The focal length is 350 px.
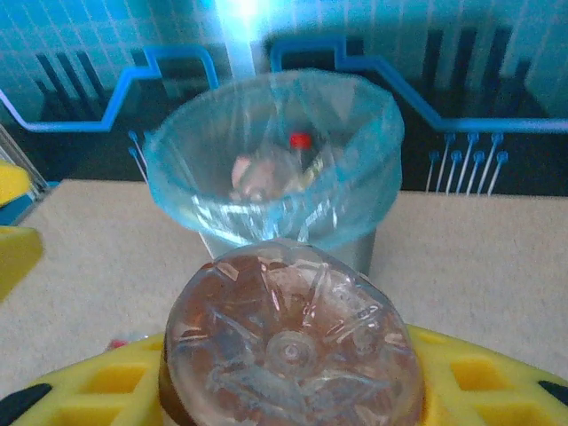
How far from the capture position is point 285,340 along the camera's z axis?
0.070 metres

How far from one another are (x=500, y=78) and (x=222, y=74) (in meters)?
0.432

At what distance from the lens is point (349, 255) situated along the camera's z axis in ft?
1.250

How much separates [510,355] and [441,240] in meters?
0.200

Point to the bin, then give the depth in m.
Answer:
[275, 169], 0.407 m

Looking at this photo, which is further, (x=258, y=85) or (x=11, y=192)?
(x=258, y=85)

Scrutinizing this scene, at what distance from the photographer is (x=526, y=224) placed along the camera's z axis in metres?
0.586

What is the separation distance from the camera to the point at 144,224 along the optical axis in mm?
703

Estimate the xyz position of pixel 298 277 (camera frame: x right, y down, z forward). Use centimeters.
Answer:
(0.3, 1.4, 8.1)

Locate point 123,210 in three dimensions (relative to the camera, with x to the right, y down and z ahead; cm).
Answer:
(-34.7, -1.2, 74.3)

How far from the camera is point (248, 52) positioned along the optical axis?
1.813 feet

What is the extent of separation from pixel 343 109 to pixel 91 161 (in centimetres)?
63.5

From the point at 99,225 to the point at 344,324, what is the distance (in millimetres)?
757

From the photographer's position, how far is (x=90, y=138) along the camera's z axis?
744 mm

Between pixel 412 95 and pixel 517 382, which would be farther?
pixel 412 95

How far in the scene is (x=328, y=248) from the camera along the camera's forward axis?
1.021 feet

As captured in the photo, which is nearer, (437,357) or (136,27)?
(437,357)

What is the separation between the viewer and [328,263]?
0.284 feet
